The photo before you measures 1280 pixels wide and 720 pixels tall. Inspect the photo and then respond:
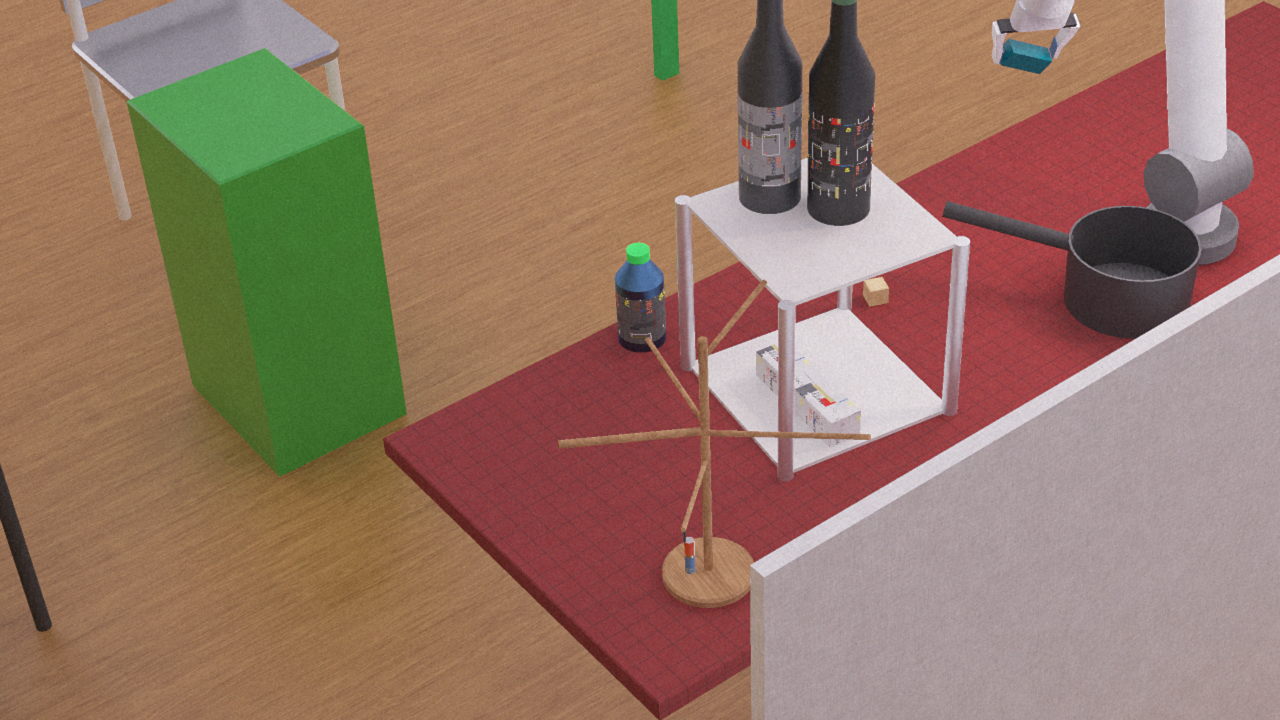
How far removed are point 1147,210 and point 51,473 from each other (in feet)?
7.238

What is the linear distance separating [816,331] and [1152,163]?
514 mm

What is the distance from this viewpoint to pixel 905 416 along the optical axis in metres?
2.523

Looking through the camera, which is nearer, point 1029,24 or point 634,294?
point 634,294

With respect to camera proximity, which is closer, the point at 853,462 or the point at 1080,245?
the point at 853,462

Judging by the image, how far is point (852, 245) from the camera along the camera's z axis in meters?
2.374

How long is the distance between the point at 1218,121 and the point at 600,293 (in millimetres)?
1819

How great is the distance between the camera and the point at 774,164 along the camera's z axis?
2385 mm

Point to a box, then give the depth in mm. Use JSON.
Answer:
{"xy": [812, 396], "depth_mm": 2498}

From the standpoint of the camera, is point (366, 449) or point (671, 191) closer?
point (366, 449)

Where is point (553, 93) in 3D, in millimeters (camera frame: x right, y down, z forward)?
(-210, -647, 4893)

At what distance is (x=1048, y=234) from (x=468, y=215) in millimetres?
2071

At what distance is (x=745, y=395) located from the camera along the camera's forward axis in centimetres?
256.8

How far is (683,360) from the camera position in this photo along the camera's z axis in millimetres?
2610

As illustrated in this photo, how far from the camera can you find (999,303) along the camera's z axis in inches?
106.44

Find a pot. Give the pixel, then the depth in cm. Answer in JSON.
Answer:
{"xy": [1117, 254], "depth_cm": 274.8}

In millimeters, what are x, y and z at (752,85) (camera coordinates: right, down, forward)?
(130, -317, 2325)

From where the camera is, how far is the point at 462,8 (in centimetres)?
523.8

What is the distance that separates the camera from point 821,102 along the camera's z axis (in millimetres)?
2309
